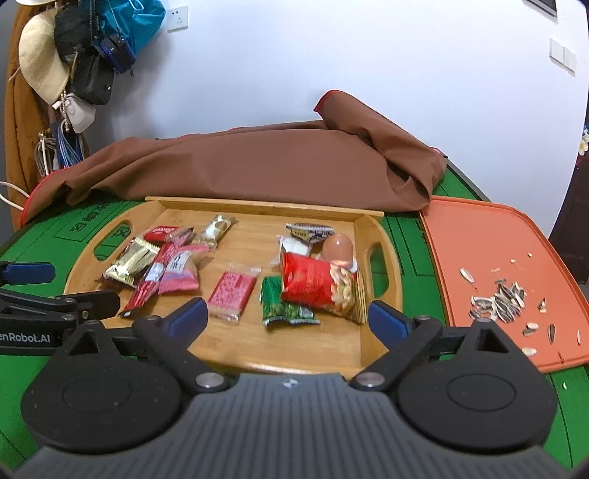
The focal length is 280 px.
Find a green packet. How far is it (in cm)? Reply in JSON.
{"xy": [281, 306], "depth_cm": 23.1}
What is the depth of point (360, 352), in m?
0.213
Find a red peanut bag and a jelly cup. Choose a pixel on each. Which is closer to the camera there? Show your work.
Red peanut bag: pixel (320, 285), depth ≈ 22.9 cm
Jelly cup: pixel (339, 251), depth ≈ 28.3 cm
Compare the depths: 22.9 < 28.3
Answer: red peanut bag
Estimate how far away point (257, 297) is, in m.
0.267
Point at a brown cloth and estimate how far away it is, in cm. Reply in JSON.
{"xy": [257, 166], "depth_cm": 45.3}
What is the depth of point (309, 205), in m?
0.414
